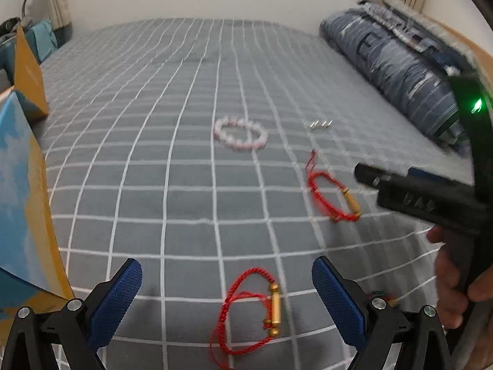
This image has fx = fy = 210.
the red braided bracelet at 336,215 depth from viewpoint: 212 millimeters.
